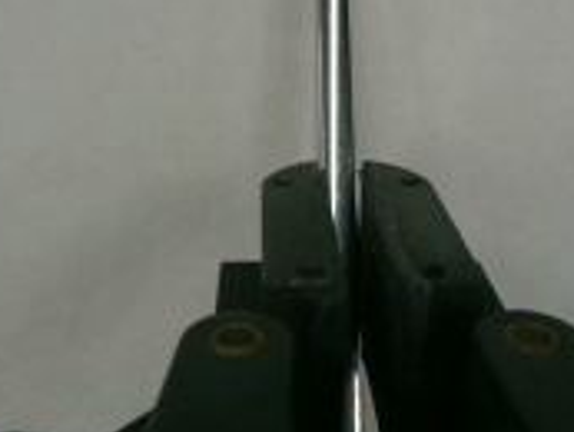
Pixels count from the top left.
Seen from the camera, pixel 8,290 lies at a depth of 0.120 metres.
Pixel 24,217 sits 0.121 metres from the camera.
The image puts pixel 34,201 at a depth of 0.121 metres.
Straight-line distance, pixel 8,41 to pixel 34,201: 0.028 metres.
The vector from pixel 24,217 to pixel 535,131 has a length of 0.090 metres.
